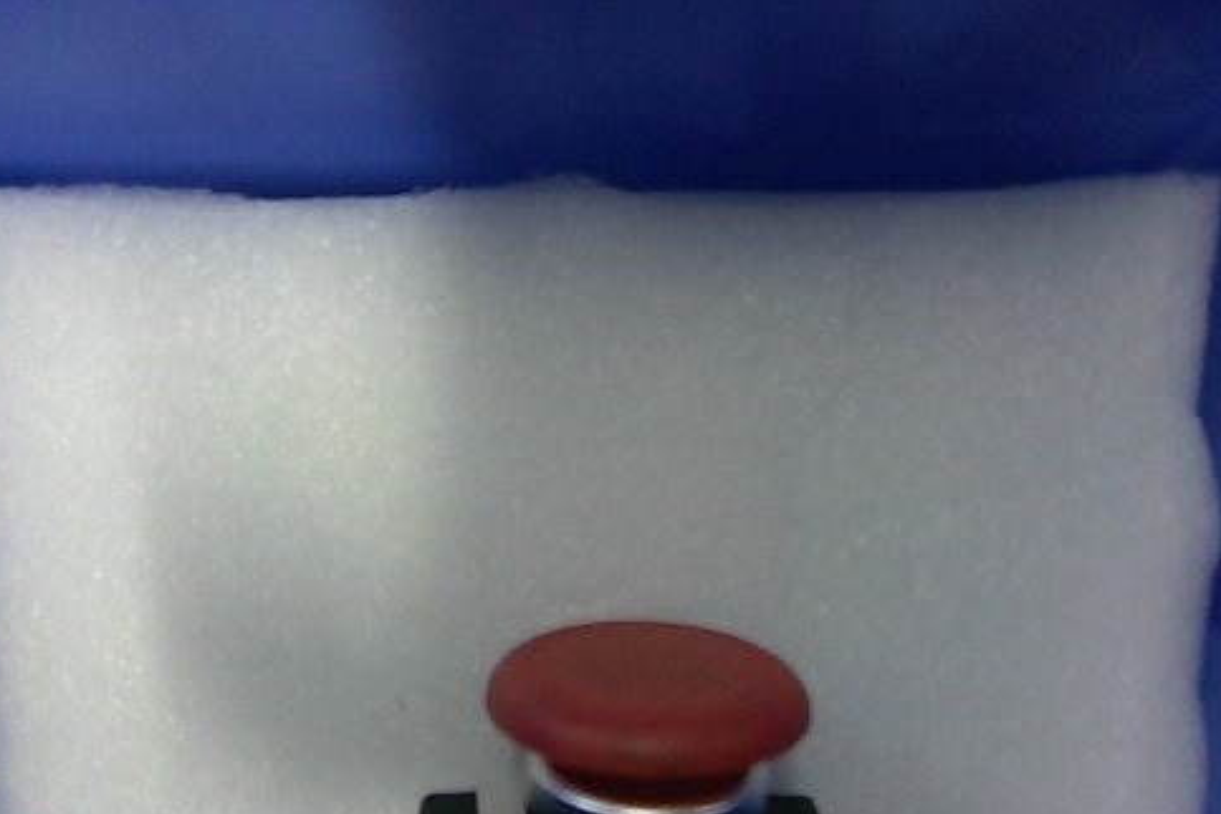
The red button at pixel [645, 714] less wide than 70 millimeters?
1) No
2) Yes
2)
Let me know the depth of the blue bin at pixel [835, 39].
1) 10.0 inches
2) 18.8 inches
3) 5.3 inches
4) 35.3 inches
3)
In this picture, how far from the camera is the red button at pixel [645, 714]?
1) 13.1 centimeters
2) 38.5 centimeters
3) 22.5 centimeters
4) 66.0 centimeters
1)
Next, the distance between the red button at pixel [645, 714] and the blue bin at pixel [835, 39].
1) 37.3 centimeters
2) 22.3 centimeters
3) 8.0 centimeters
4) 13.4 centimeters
3)
